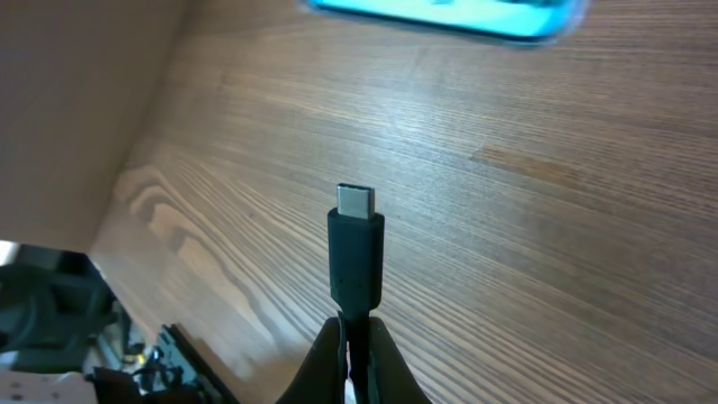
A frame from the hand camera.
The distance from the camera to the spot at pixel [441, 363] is 30.4 centimeters.
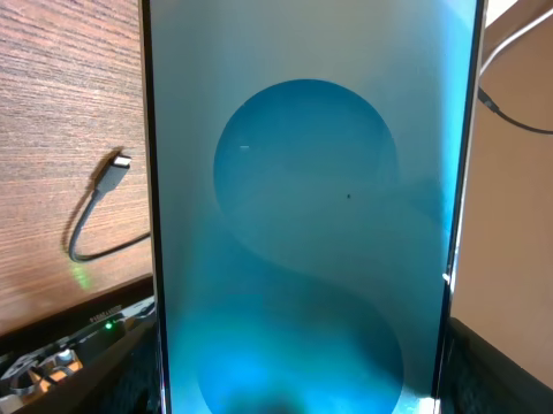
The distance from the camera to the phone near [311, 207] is 8.6 centimeters.
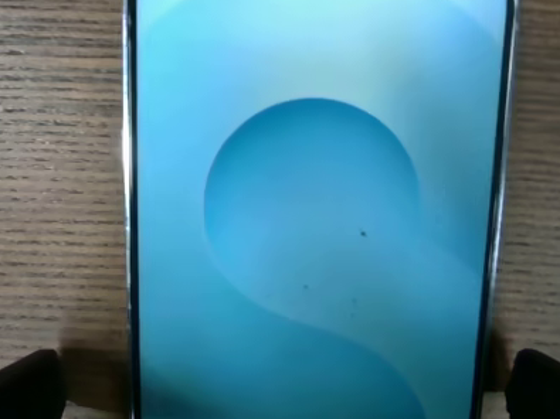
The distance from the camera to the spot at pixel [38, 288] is 10.0 centimeters.
